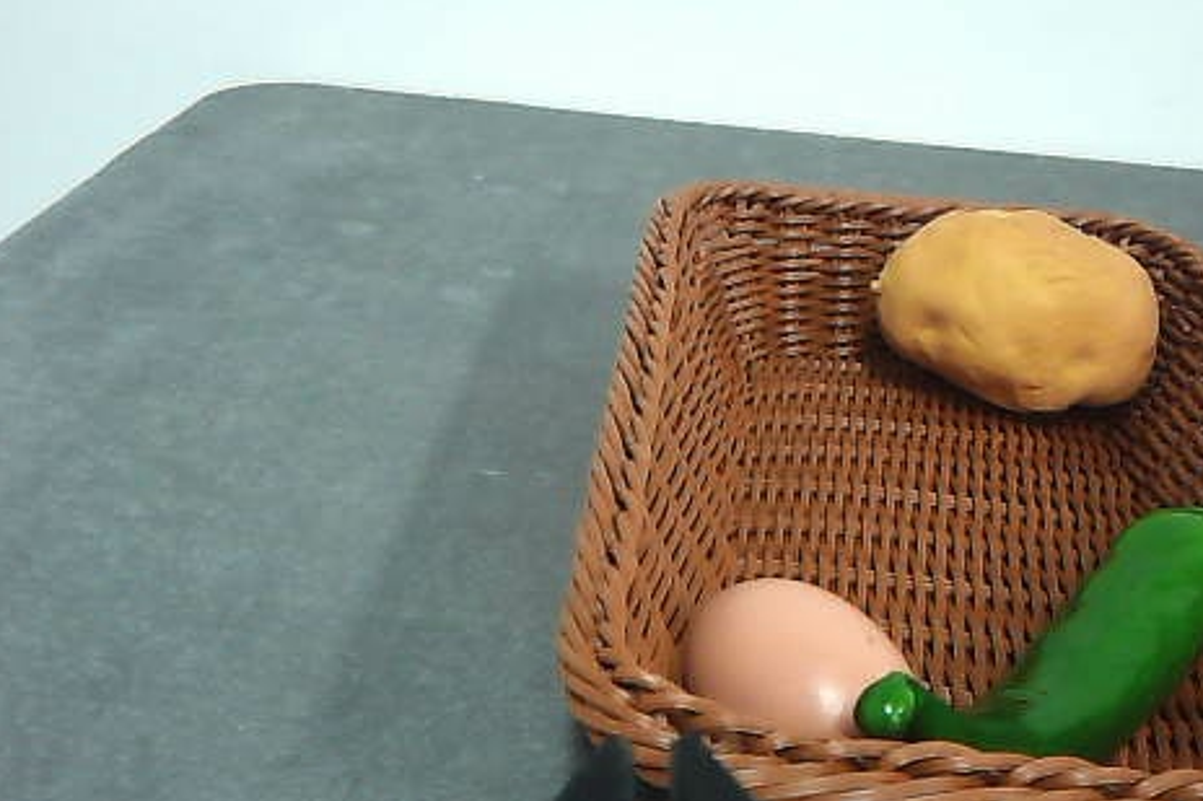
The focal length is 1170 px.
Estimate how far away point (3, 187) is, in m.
0.746
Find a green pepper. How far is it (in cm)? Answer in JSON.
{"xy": [1100, 644], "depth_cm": 27.1}
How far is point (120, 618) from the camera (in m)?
0.305
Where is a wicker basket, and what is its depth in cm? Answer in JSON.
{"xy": [711, 384], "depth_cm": 37.1}
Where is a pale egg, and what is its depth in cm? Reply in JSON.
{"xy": [789, 657], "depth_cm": 24.8}
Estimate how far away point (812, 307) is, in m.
0.437
